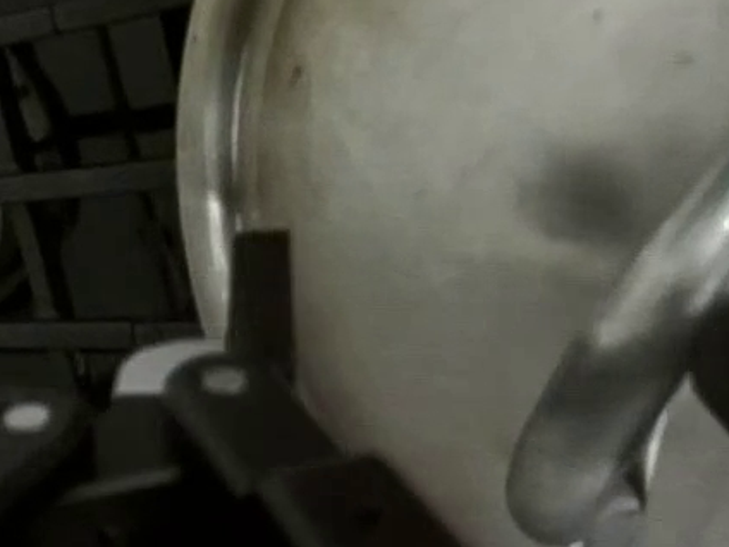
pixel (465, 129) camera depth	0.19 m.
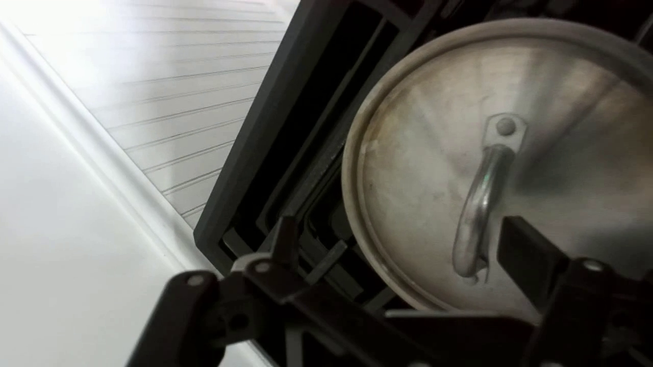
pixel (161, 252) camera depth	0.48 m.
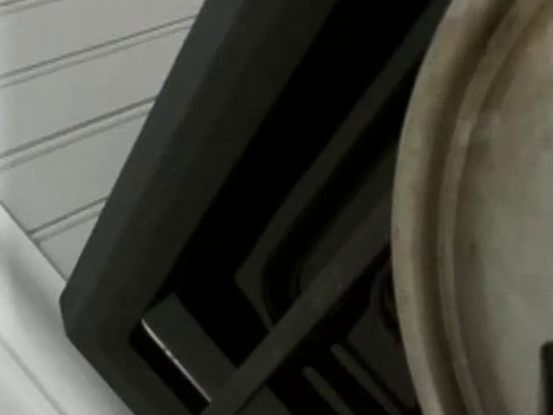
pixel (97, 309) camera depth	0.36 m.
